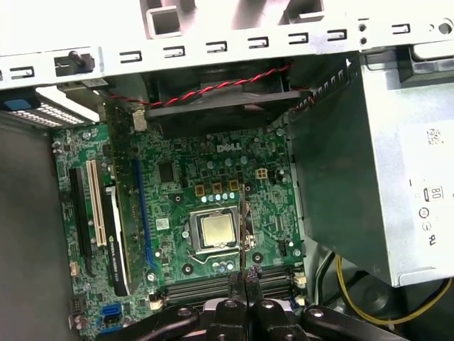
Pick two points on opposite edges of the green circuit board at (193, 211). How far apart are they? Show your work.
Actual size: about 24.3 cm
Edges: (65, 230), (294, 197)
Apparent size = sqrt((294 - 65)^2 + (230 - 197)^2) = 231 px
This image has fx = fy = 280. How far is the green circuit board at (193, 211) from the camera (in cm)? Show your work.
Distance from the camera = focal length * actual size / apparent size = 280 * 24.3 / 231 = 29.5 cm
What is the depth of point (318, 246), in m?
0.32
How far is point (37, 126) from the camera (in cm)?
26.2
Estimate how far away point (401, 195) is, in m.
0.17
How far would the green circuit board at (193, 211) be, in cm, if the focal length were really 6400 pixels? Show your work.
Distance from the camera = focal length * actual size / apparent size = 6400 * 24.3 / 231 = 673.2 cm
